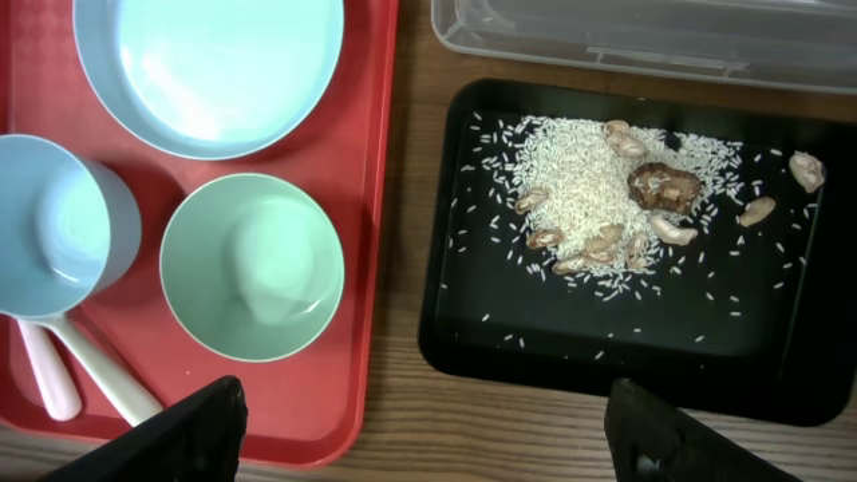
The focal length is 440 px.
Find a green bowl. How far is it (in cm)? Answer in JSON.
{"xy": [251, 249], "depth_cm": 31.5}
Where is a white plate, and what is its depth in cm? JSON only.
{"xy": [209, 68], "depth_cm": 30.5}
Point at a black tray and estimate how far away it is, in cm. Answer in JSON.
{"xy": [766, 370], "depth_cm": 30.1}
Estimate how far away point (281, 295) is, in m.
0.317
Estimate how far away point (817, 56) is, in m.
0.279
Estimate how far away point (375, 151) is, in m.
0.305
